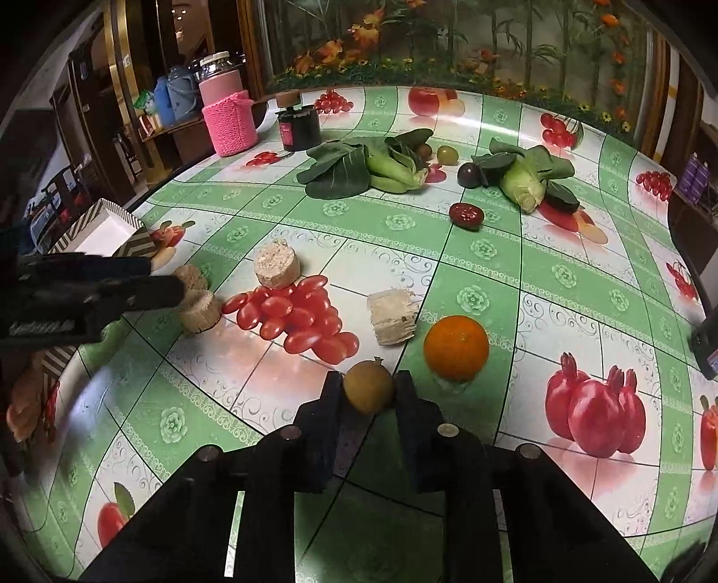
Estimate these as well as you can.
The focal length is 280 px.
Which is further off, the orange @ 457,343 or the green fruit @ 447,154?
The green fruit.
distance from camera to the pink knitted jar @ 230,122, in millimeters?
317 millimeters.
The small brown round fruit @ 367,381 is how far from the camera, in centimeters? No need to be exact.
11 centimeters.
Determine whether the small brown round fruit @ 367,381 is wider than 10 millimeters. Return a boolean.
True
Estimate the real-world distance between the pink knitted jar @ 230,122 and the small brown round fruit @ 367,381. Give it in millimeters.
434 millimeters.
